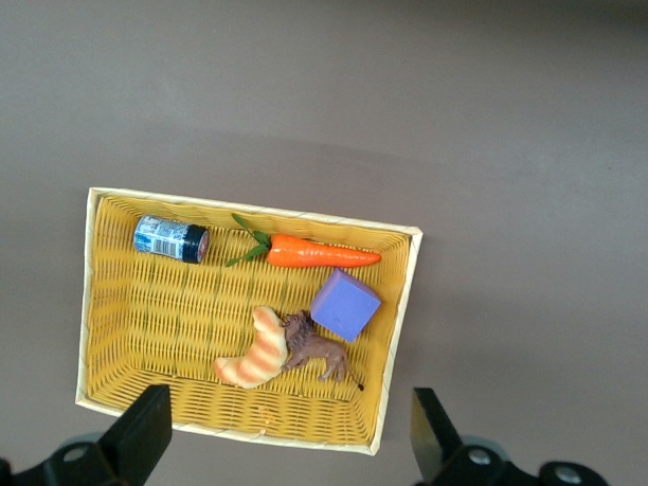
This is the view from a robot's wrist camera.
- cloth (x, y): not visible
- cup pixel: not found
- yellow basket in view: Y
